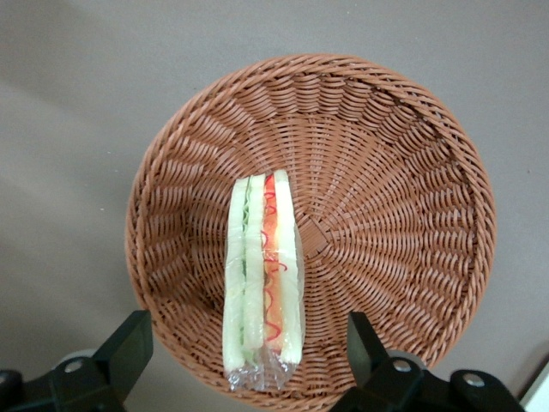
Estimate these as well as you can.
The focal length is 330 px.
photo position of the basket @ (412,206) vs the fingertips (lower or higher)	Higher.
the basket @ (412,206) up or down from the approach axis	Up.
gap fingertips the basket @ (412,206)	20.0 centimetres.
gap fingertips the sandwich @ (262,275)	6.1 centimetres.
